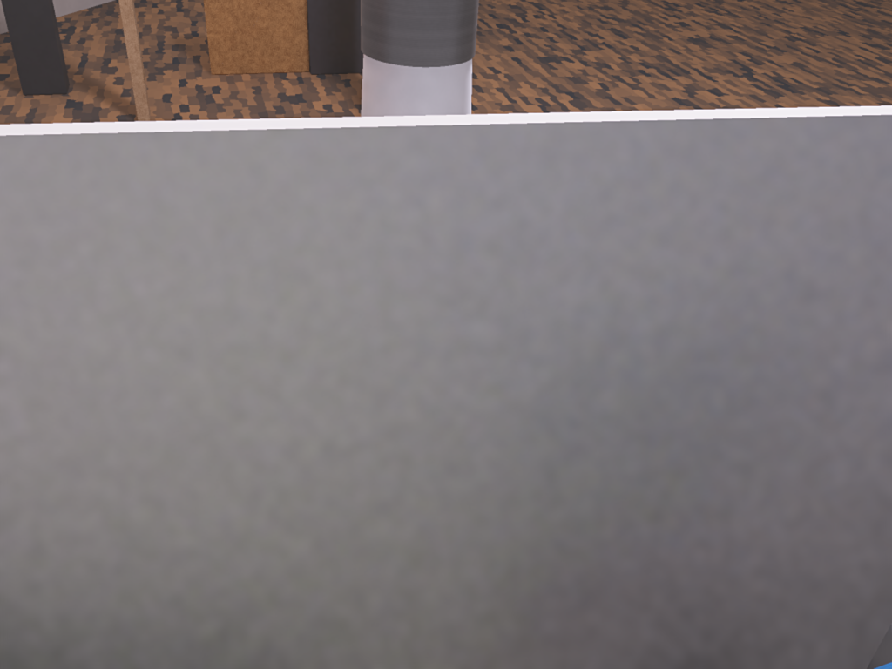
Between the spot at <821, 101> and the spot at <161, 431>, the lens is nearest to the spot at <161, 431>.
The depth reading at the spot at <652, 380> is 20.3 centimeters.
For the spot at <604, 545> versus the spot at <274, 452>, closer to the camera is the spot at <274, 452>.
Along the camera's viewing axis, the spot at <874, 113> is 17.4 centimeters out.
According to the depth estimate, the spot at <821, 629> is 28.5 centimeters from the camera.
